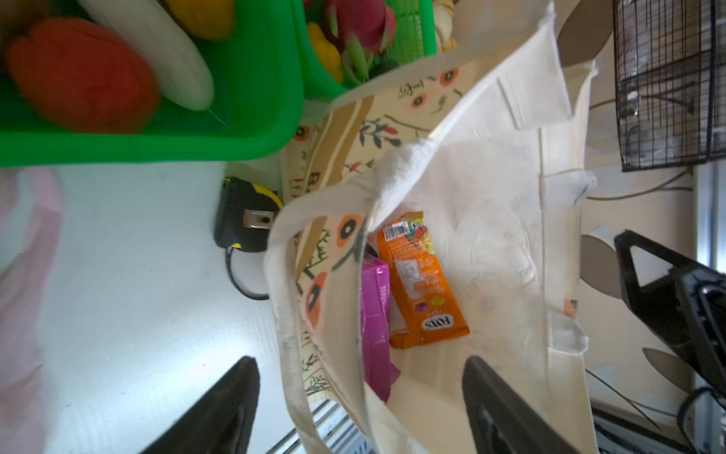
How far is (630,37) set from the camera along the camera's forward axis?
353 millimetres

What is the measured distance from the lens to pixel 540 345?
261 mm

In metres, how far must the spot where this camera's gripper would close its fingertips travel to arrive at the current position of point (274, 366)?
0.276

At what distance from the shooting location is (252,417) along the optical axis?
0.090m

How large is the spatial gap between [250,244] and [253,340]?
0.114 metres

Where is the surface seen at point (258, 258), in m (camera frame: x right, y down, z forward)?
(-0.126, 0.036, 0.307)

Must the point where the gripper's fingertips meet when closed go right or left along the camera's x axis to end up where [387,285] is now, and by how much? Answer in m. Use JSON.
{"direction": "right", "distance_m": 0.026}

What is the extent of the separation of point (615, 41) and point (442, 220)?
1.185ft

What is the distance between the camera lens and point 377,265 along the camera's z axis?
0.253m

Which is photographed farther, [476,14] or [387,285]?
[476,14]

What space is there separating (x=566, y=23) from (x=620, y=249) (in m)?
0.475

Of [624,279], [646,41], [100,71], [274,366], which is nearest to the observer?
[100,71]

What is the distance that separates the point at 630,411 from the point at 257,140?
867 millimetres

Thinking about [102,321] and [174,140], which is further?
[102,321]

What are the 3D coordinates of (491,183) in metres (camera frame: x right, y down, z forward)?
(0.135, -0.042, 0.265)

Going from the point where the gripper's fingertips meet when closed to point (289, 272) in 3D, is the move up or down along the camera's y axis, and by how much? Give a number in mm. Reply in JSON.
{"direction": "up", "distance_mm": 22}

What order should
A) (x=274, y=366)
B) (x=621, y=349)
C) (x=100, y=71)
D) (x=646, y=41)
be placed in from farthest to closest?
(x=621, y=349) > (x=646, y=41) > (x=274, y=366) > (x=100, y=71)

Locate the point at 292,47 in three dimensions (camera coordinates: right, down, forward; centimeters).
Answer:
(-6.4, -15.5, 23.4)

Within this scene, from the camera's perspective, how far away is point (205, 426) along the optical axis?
6.3 cm

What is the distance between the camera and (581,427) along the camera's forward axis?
0.220m

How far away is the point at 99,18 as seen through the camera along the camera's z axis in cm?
18.8

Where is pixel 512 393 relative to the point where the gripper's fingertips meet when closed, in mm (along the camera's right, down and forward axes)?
(44, -6, -21)

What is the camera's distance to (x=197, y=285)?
0.263m

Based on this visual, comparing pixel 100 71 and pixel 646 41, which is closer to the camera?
pixel 100 71

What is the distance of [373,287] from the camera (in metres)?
0.243

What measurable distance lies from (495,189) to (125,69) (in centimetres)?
32.2

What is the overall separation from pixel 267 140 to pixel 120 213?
144 millimetres
